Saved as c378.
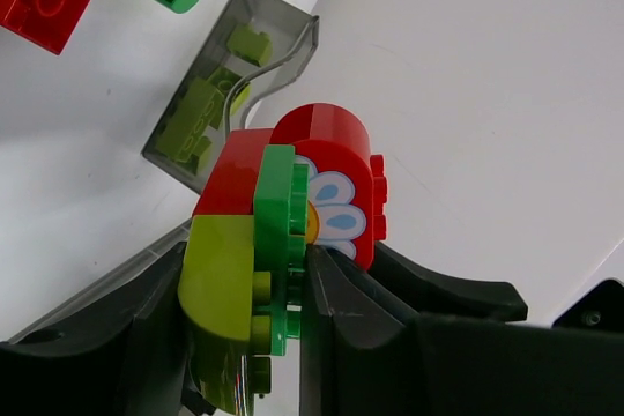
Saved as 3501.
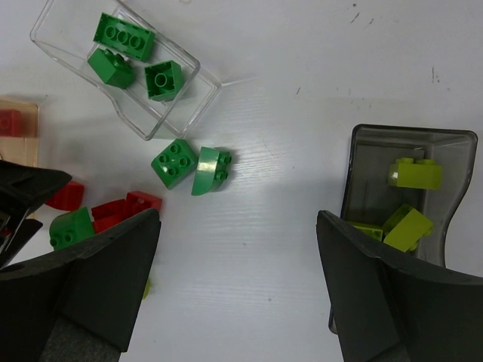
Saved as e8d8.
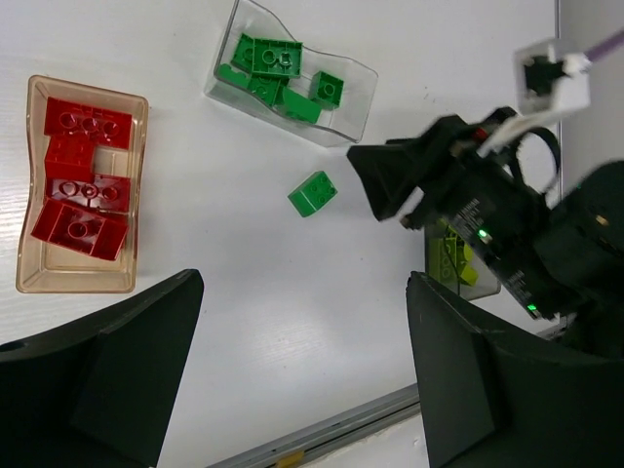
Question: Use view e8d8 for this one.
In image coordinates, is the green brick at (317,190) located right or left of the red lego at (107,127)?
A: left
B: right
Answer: B

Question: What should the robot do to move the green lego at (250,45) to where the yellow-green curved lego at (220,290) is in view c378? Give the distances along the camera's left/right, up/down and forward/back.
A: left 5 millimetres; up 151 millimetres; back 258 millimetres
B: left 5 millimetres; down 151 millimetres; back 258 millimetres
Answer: B

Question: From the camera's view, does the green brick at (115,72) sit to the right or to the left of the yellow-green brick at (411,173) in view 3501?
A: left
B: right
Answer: A

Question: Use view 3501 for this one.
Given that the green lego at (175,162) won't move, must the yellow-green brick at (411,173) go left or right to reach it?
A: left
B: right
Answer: A

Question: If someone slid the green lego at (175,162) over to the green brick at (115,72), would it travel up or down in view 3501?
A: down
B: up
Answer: B

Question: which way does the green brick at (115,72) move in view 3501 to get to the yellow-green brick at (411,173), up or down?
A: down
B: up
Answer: A

